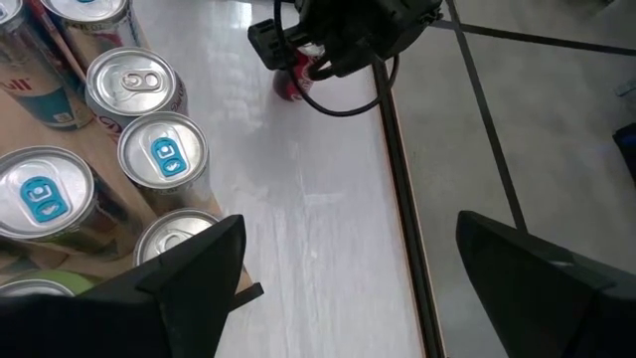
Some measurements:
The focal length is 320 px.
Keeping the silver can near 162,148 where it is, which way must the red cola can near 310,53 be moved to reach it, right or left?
Left
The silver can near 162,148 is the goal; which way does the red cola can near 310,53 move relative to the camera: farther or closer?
Closer
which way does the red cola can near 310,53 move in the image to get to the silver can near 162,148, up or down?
Down
